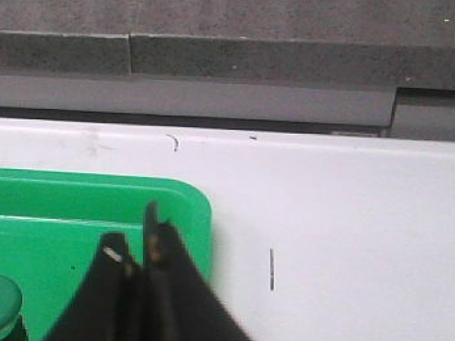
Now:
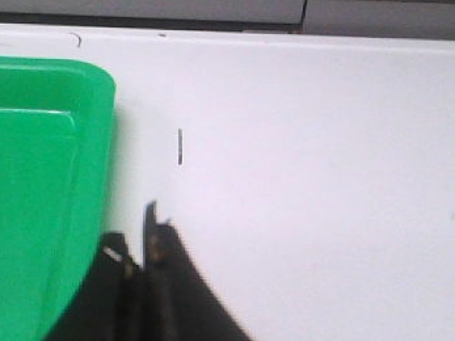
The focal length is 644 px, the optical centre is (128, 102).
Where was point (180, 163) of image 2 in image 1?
[272, 288]
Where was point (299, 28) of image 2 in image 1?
[388, 130]
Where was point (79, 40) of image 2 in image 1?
[176, 143]
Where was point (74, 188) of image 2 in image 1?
hidden
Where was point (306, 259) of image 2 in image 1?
out of view
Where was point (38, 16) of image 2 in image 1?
[138, 116]
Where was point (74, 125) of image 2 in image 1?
hidden
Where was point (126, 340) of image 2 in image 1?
on the gripper
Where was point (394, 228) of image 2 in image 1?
out of view
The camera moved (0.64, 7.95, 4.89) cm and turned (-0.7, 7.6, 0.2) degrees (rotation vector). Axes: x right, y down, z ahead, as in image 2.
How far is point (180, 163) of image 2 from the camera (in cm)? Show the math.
Match in image 1: (272, 288)
Lens distortion: small
With the camera's turn undone = (272, 288) rotated by (0.7, -7.6, -0.2) degrees = (185, 275)
Disparity in y = 275 − 163 = 112 px
Pixels from centre = 275 − 102 = 173 px
Depth = (focal length × move down − pixels from centre × move ahead) ÷ disparity = (644 × 7.95 − 173 × 4.89) ÷ 112 = (5119.8 − 845.97) ÷ 112 = 4273.83 ÷ 112 = 38.2 cm
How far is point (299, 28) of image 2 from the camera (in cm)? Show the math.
Match in image 1: (388, 130)
Lens distortion: small
With the camera's turn undone = (388, 130) rotated by (0.7, -7.6, -0.2) degrees = (293, 120)
Disparity in y = 120 − 28 = 92 px
Pixels from centre = 120 − 102 = 18 px
Depth = (focal length × move down − pixels from centre × move ahead) ÷ disparity = (644 × 7.95 − 18 × 4.89) ÷ 92 = (5119.8 − 88.02) ÷ 92 = 5031.78 ÷ 92 = 54.7 cm
